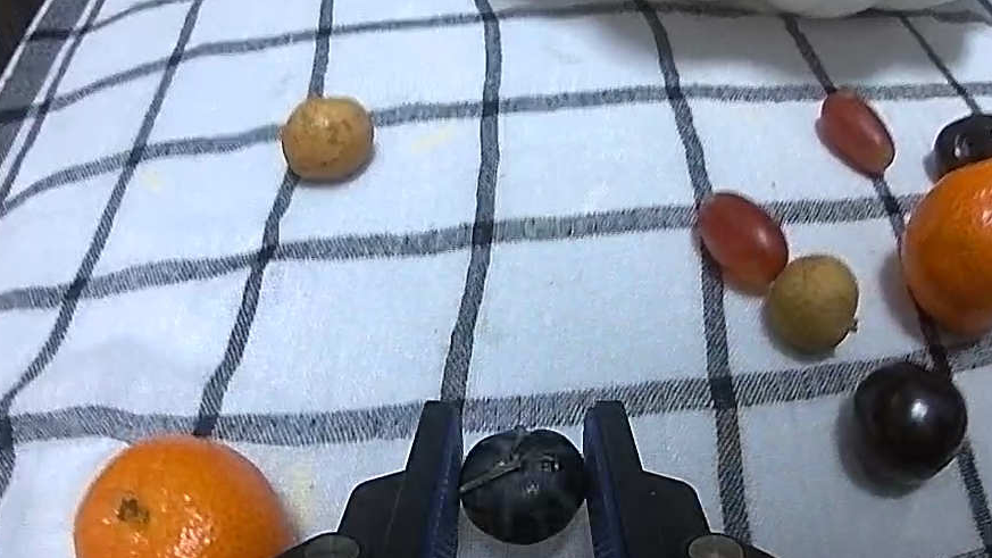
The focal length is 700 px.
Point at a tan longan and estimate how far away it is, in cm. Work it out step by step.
Pixel: (328, 138)
Opposite edges: (280, 139), (374, 139)
Apparent size = 374 - 280 = 94 px
Actual size ≈ 2.8 cm
Depth = focal length · actual size / apparent size = 700 · 2.8 / 94 = 20.9 cm
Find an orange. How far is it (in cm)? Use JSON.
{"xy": [178, 518], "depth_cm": 10.9}
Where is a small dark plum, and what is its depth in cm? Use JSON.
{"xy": [525, 484], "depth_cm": 11.7}
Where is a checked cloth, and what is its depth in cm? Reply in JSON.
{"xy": [417, 289], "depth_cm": 17.9}
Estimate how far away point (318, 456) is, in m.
0.150
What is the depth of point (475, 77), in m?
0.234
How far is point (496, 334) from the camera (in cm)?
17.0
